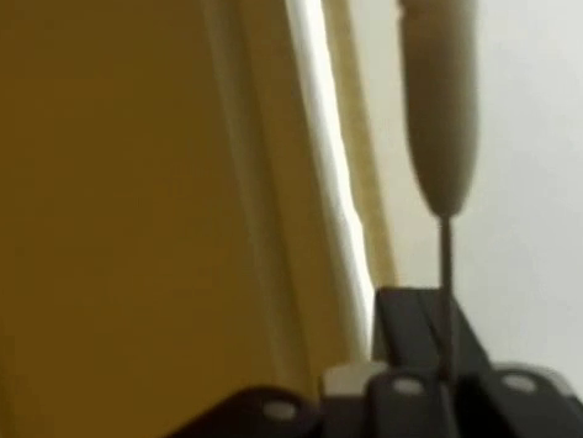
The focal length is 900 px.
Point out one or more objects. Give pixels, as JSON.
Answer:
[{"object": "thin cord", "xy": [446, 263]}]

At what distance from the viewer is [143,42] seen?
0.667 ft

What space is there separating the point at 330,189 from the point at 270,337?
42 millimetres

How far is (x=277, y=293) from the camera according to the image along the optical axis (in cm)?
19.8

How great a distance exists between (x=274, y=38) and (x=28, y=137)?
0.368 feet

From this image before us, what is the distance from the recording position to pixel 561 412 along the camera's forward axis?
12.2cm

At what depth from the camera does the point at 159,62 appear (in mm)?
202

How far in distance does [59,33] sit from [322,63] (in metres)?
0.085

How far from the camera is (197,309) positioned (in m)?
0.221

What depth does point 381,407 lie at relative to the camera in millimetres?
123

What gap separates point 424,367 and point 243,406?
0.031 m

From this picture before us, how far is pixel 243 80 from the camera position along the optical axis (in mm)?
186

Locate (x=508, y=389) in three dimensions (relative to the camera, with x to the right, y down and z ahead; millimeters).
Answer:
(30, 24, 127)

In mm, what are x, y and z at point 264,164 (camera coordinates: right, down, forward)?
(-6, -11, 190)

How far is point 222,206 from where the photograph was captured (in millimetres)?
202
